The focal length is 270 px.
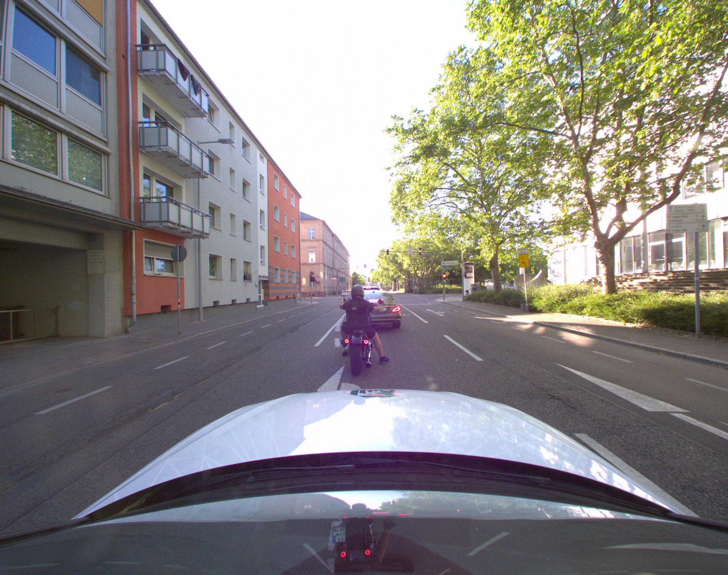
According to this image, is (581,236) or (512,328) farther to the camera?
(581,236)

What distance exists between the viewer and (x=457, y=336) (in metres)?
8.40

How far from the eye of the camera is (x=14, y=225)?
23.2ft

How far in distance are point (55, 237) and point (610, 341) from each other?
16323 mm

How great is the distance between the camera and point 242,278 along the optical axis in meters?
17.7

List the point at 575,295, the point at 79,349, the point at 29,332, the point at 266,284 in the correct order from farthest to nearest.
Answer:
the point at 266,284, the point at 575,295, the point at 29,332, the point at 79,349

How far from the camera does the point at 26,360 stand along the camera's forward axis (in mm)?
6206

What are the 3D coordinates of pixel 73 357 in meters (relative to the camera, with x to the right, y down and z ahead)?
(-7.13, 1.71, 6.58)

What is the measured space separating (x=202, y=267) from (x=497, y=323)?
46.4 ft

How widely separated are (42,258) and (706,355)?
60.5 ft

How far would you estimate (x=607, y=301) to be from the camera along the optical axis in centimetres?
1049

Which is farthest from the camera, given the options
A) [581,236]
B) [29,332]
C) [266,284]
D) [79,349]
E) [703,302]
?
[266,284]

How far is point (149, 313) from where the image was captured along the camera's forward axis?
10438 mm

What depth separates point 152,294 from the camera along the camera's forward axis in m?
10.5

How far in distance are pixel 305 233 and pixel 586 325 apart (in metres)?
44.7

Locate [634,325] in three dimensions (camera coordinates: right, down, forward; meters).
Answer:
(8.84, 1.31, 9.08)

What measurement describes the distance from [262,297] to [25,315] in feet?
43.6

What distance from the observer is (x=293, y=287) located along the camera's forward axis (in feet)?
94.6

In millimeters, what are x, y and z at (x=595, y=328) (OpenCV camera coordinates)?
(7661, 1408, 9214)

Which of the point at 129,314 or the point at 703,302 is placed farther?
the point at 129,314

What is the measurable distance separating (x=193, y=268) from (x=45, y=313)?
16.0 feet

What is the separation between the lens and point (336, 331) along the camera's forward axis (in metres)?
9.67

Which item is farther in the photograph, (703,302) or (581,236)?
(581,236)
